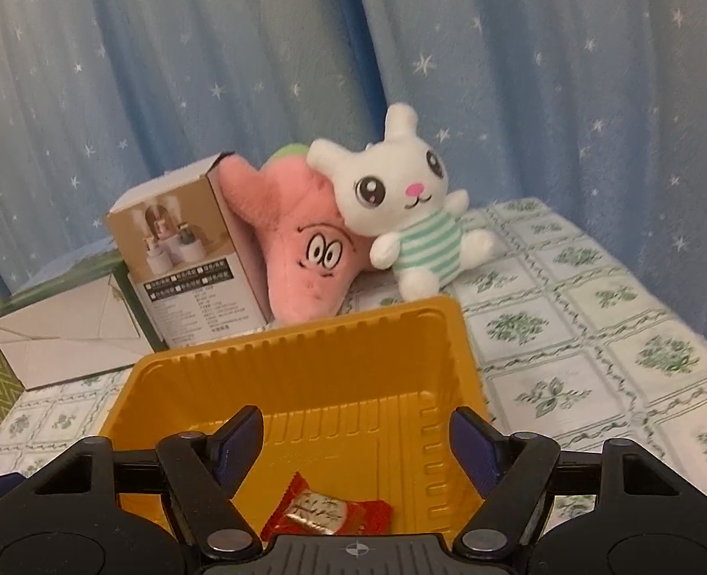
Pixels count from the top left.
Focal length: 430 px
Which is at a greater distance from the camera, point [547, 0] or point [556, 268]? I think point [547, 0].
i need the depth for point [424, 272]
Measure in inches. About 15.9 inches from the camera.
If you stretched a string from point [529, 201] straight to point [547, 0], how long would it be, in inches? 12.1 inches or so.
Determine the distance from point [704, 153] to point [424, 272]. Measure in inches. Looks like 20.8 inches.
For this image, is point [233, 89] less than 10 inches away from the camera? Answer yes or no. No.
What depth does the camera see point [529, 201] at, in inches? 22.7 inches from the camera.
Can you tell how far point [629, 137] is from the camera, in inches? It's roughly 21.4 inches from the lens.
